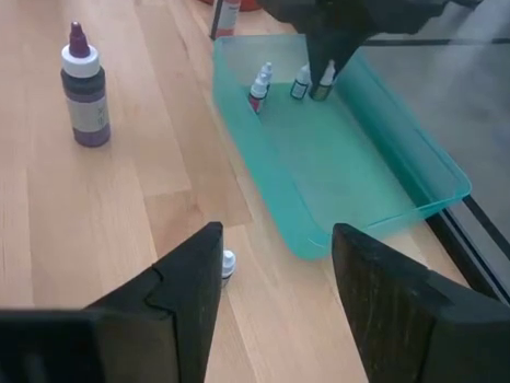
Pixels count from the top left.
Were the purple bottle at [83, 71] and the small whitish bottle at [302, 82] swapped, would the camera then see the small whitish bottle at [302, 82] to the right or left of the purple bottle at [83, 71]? Left.
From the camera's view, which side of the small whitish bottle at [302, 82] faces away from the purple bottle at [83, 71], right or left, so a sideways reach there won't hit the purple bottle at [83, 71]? Right.
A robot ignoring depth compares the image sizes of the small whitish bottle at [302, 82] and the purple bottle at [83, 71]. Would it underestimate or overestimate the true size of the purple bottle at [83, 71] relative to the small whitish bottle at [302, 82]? Overestimate.
